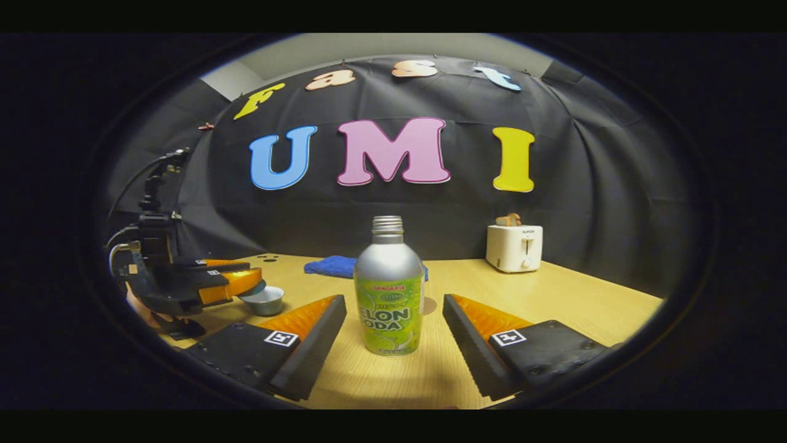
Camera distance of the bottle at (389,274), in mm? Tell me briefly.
The bottle at (389,274) lies at roughly 160 mm from the camera.
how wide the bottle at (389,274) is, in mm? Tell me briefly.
Measured across, the bottle at (389,274) comes to 62 mm.
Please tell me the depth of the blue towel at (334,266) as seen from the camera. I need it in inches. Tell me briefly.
The blue towel at (334,266) has a depth from the camera of 21.1 in.
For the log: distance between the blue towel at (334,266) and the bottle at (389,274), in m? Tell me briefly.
The distance of the blue towel at (334,266) from the bottle at (389,274) is about 0.422 m.
